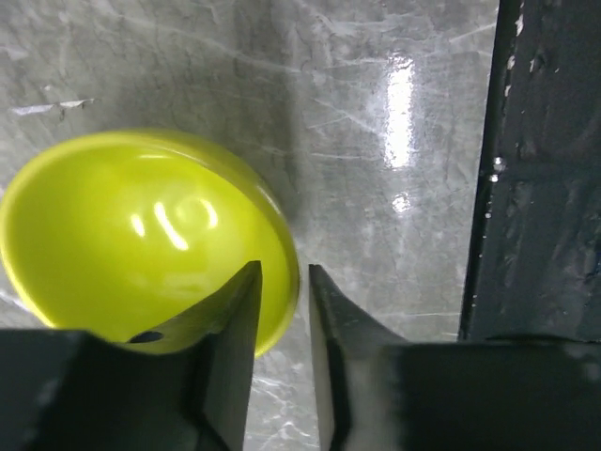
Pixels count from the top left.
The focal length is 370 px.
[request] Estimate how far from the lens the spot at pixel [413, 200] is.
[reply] 0.18 m from the camera.
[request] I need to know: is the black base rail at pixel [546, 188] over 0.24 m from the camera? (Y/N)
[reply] N
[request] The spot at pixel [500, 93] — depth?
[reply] Its depth is about 0.16 m.
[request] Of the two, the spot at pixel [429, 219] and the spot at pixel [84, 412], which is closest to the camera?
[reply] The spot at pixel [84, 412] is in front.
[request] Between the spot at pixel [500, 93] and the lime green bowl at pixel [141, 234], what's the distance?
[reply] About 0.18 m apart.
